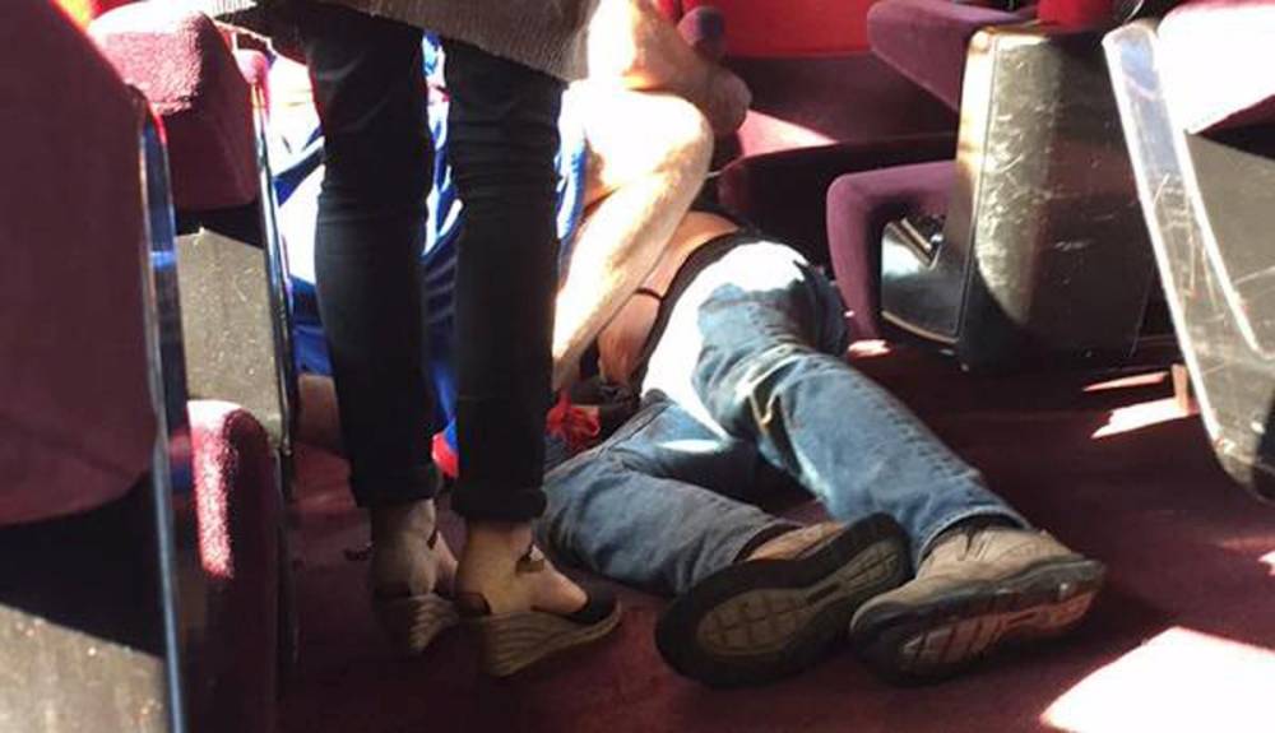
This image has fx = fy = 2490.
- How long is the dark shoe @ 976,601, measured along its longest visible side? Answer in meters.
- About 0.27 m, I think.
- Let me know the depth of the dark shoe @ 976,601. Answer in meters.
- It's about 2.58 m away.
